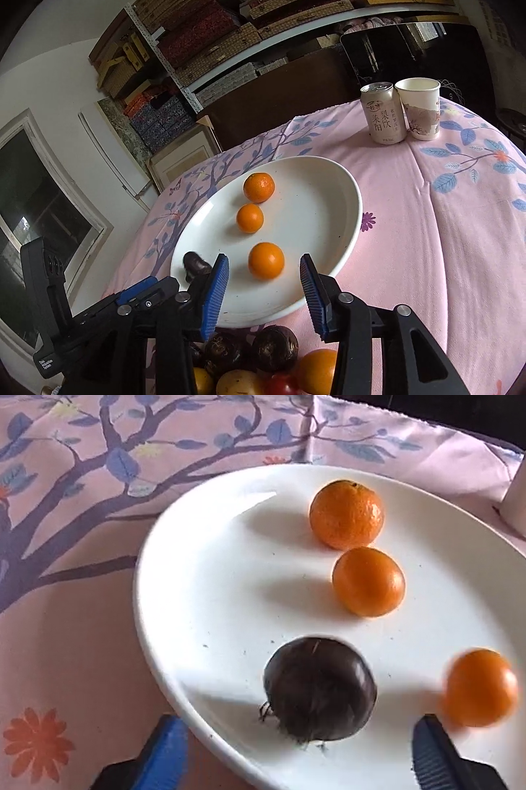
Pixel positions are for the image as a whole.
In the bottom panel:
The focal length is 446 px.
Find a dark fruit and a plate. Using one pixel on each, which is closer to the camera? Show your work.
Dark fruit: pixel (320, 689), depth ≈ 16.4 cm
Plate: pixel (224, 543), depth ≈ 25.1 cm
Depths: 16.4 < 25.1
Closer: dark fruit
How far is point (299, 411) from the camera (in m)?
0.438
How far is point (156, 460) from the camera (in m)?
0.328
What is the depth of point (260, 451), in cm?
36.7
